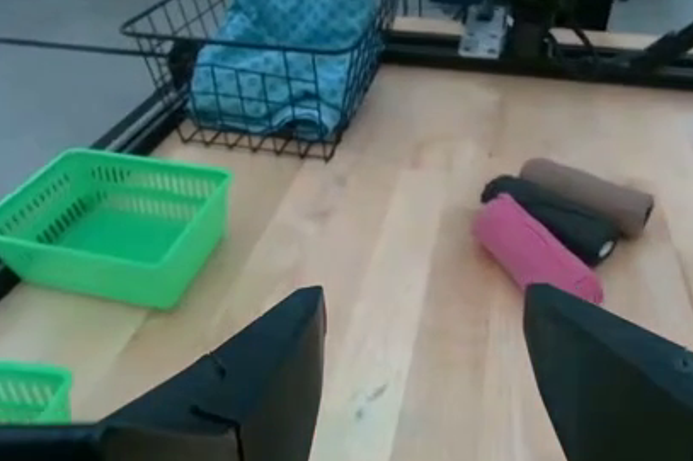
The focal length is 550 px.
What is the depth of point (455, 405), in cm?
32.6
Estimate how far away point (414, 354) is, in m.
0.355
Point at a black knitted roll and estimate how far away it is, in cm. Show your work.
Location: (584, 232)
Opposite edges: (495, 180), (611, 250)
Apparent size = sqrt((611 - 495)**2 + (250 - 180)**2) = 135 px
Actual size ~ 10.3 cm
Depth = focal length * actual size / apparent size = 550 * 10.3 / 135 = 42.0 cm
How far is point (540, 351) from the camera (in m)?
0.098
